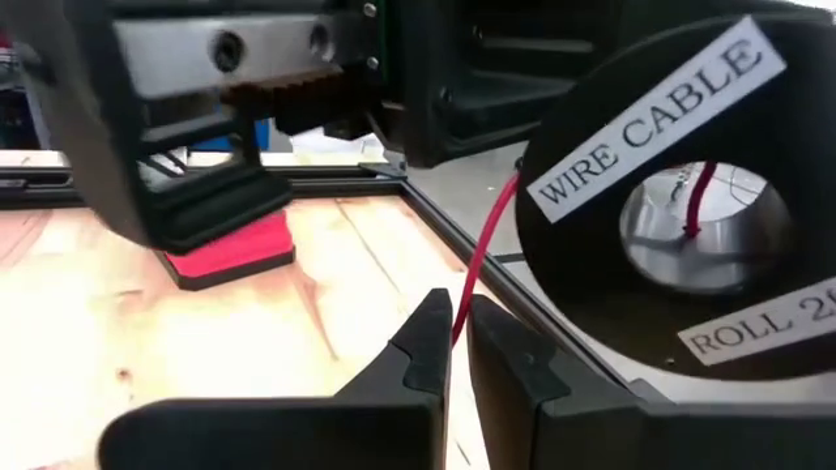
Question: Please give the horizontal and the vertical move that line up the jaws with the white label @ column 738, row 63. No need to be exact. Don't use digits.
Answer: Four centimetres to the right, then six centimetres up.

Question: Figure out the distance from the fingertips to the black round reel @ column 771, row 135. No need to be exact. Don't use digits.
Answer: Seven centimetres.

